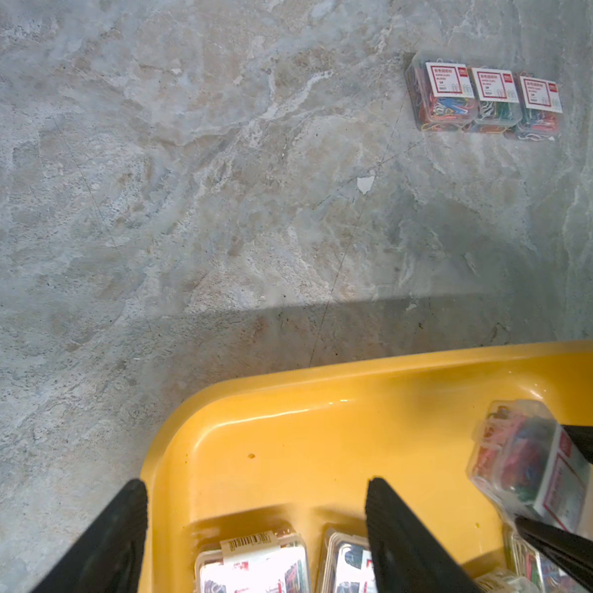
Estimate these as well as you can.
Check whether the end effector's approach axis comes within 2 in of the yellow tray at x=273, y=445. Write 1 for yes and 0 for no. 0
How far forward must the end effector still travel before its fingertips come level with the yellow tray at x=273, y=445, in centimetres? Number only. 10.4
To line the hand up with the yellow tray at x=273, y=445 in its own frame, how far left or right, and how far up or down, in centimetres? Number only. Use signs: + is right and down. (1.2, 10.2)
